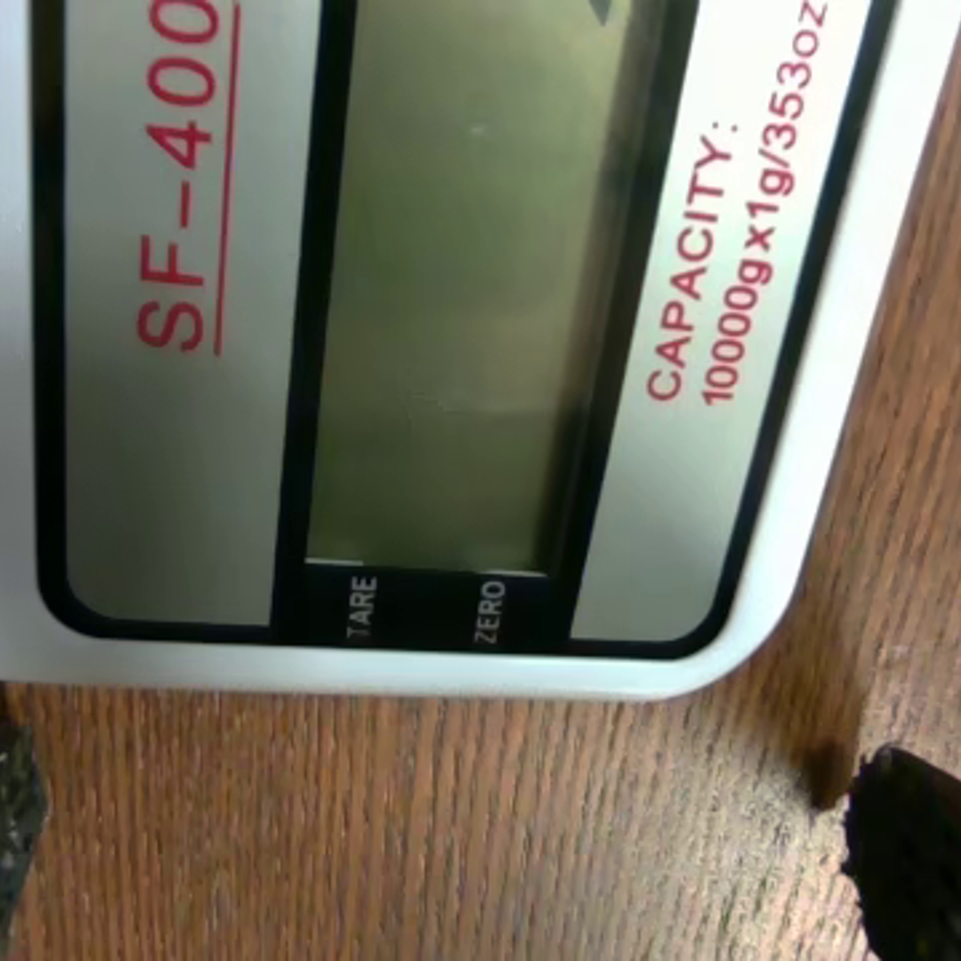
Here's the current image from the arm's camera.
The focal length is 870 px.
[request] Give the lateral move that would center the gripper on the scale at pixel <220, 343>. I need it in cm.
[reply] 1.6 centimeters left
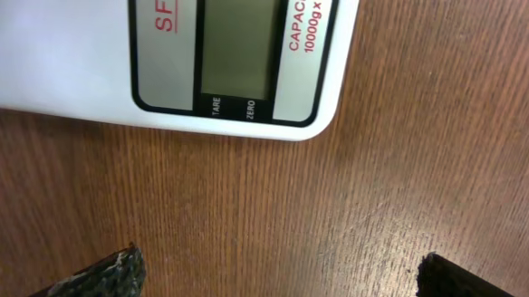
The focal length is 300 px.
[request] Give the lateral move that would center the gripper on the scale at pixel <225, 67>. I need it in cm.
[reply] 1.7 centimeters left
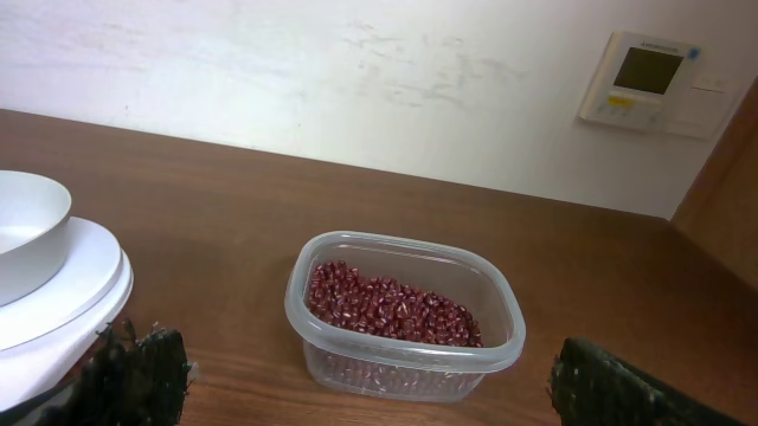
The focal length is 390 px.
[request] Give the lateral move that would center the gripper on the bowl at pixel <36, 199>.
[A] 25.7 centimeters left
[B] 25.7 centimeters right
[reply] A
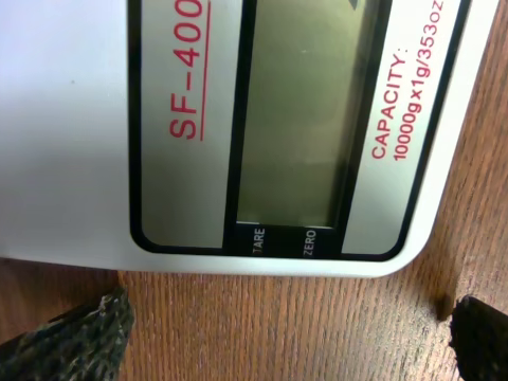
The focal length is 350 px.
[request] Give the lateral move that would center the gripper on the scale at pixel <230, 147>. I need it in cm.
[reply] 1.1 centimeters left
